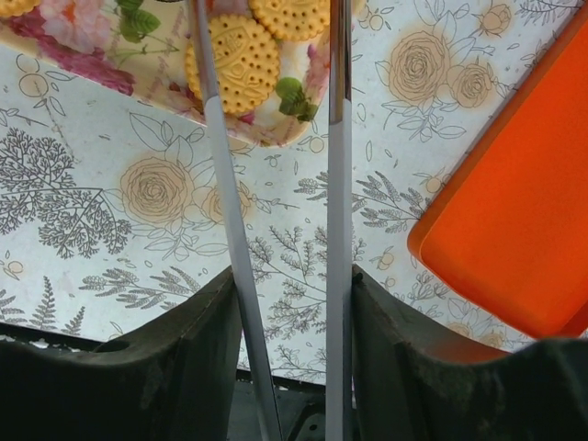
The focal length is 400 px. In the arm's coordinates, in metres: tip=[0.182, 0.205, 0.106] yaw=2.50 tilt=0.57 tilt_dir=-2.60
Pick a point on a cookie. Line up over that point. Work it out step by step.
Cookie: at (242, 40)
Going straight down, the gripper lands at: (256, 198)
Error right in the picture ≈ -0.005 m
Error up in the picture ≈ 0.087 m
Picture right, in the arm's axes = (cos(yaw), sin(yaw)) = (cos(2.50), sin(2.50)) = (-0.801, 0.598)
Picture up, in the arm's axes = (-sin(yaw), cos(yaw)) = (-0.598, -0.801)
Move = error right × picture right + error up × picture up = -0.005 × (-0.801, 0.598) + 0.087 × (-0.598, -0.801) = (-0.048, -0.073) m
Goal = tip + move = (0.182, 0.205) + (-0.048, -0.073) = (0.134, 0.132) m
Length of the move = √((-0.048)² + (-0.073)²) = 0.087 m
Lined up already (within 0.02 m)? 0.087 ≥ 0.02, so no
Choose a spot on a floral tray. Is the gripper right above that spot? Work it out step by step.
Floral tray: at (115, 40)
Going straight down, the gripper lands at: (256, 198)
Error right in the picture ≈ -0.067 m
Error up in the picture ≈ 0.088 m
Picture right, in the arm's axes = (cos(yaw), sin(yaw)) = (cos(2.50), sin(2.50)) = (-0.801, 0.598)
Picture up, in the arm's axes = (-sin(yaw), cos(yaw)) = (-0.598, -0.801)
Move = error right × picture right + error up × picture up = -0.067 × (-0.801, 0.598) + 0.088 × (-0.598, -0.801) = (0.001, -0.111) m
Goal = tip + move = (0.182, 0.205) + (0.001, -0.111) = (0.183, 0.094) m
Length of the move = √(0.001² + (-0.111)²) = 0.111 m
Lined up (within 0.02 m)? 0.111 ≥ 0.02, so no
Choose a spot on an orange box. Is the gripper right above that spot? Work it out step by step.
Orange box: at (553, 216)
Going straight down, the gripper lands at: (256, 198)
Error right in the picture ≈ 0.229 m
Error up in the picture ≈ -0.032 m
Picture right, in the arm's axes = (cos(yaw), sin(yaw)) = (cos(2.50), sin(2.50)) = (-0.801, 0.598)
Picture up, in the arm's axes = (-sin(yaw), cos(yaw)) = (-0.598, -0.801)
Move = error right × picture right + error up × picture up = 0.229 × (-0.801, 0.598) + (-0.032) × (-0.598, -0.801) = (-0.164, 0.163) m
Goal = tip + move = (0.182, 0.205) + (-0.164, 0.163) = (0.018, 0.368) m
Length of the move = √((-0.164)² + 0.163²) = 0.231 m
Lined up (within 0.02 m)? 0.231 ≥ 0.02, so no
